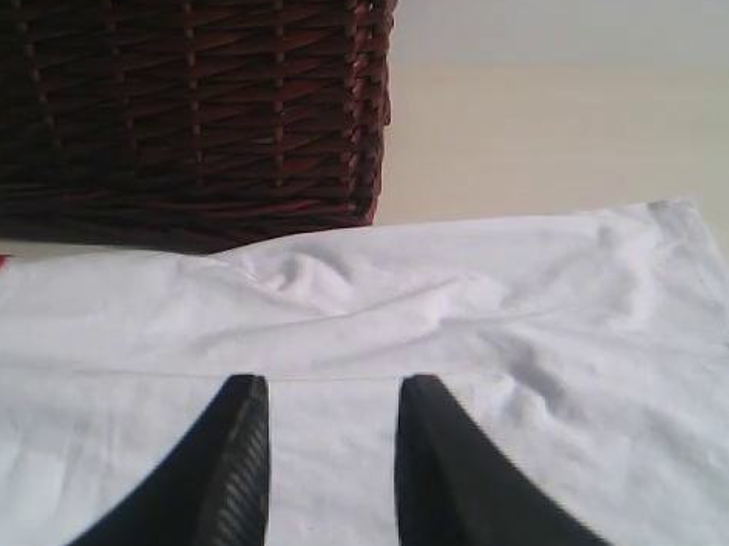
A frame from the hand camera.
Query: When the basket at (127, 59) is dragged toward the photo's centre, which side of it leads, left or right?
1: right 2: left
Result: 1
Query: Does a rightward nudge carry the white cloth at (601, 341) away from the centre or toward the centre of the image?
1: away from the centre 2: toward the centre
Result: 1
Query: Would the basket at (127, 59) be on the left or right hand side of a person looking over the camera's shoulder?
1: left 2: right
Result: 1
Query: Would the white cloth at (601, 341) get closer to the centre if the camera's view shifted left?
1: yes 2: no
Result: 2
